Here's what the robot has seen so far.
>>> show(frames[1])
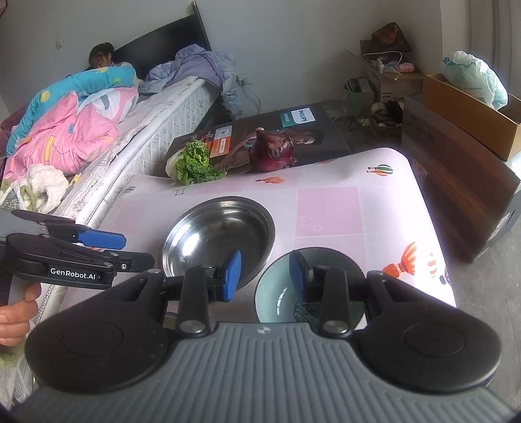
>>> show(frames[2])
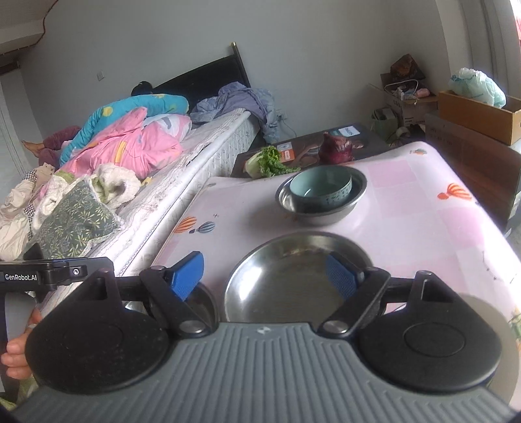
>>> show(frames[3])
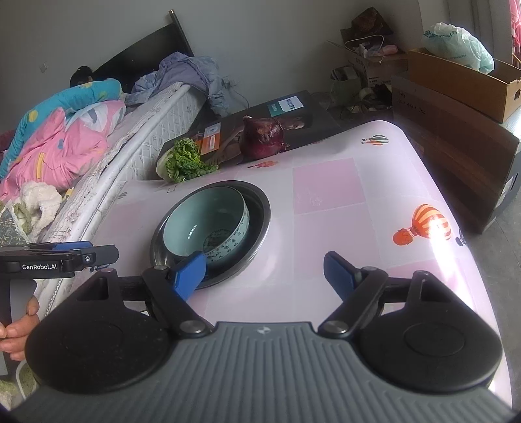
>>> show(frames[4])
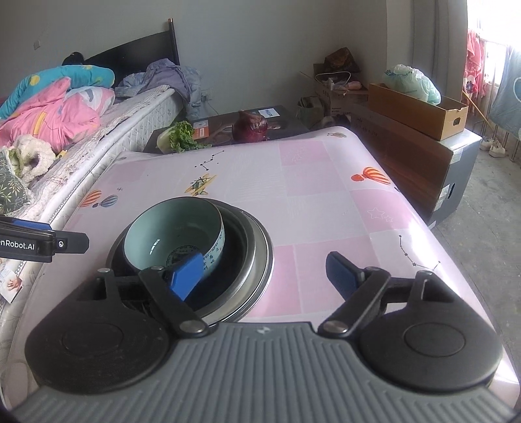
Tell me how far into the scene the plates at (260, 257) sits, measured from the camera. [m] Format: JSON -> {"result_m": 0.237}
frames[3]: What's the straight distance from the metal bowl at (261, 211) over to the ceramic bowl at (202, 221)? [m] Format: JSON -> {"result_m": 0.096}
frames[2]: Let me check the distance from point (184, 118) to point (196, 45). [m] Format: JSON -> {"result_m": 0.923}
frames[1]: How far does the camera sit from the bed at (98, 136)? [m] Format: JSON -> {"result_m": 0.740}
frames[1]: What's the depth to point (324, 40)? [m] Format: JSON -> {"result_m": 1.366}
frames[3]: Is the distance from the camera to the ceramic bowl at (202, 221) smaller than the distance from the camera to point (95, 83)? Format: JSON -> {"result": true}
